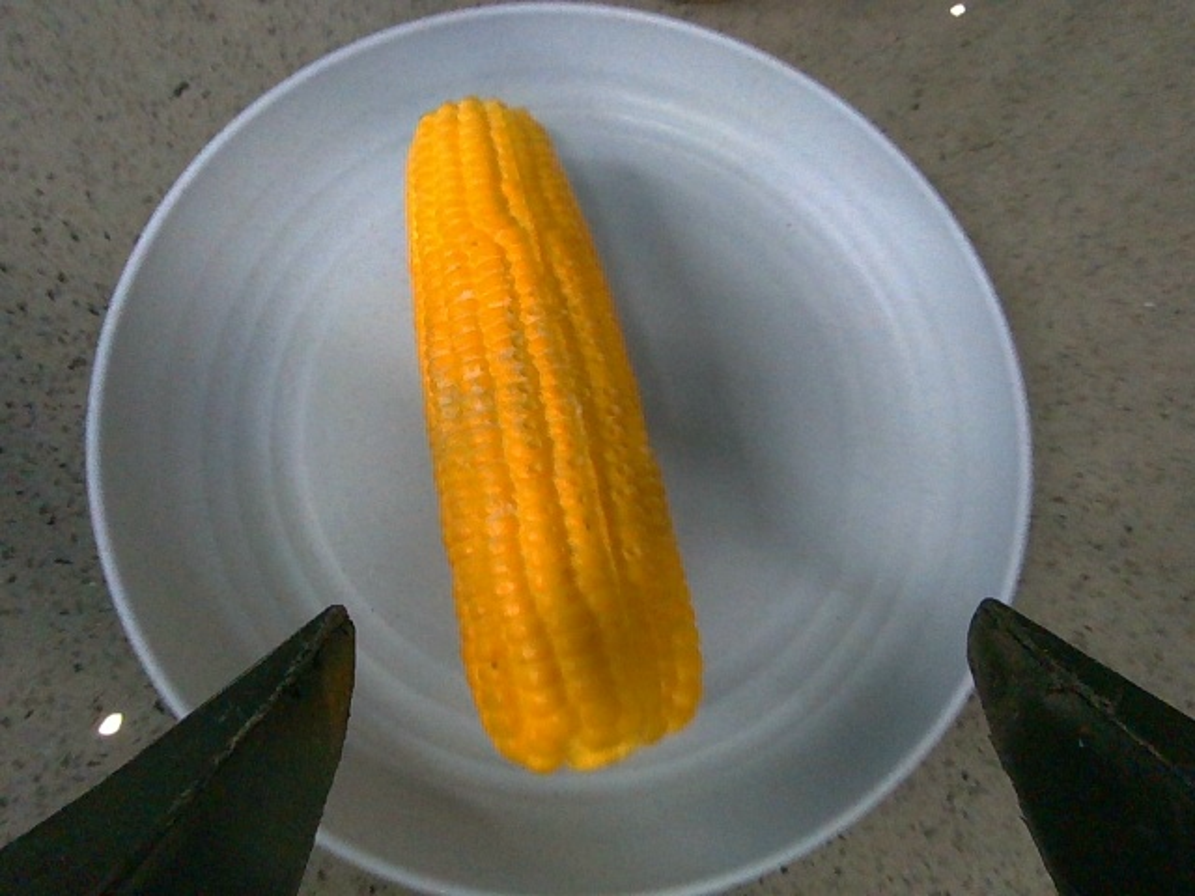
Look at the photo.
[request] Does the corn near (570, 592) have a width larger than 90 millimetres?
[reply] nope
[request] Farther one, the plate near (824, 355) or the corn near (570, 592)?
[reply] the plate
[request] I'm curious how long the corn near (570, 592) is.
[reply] about 0.154 metres
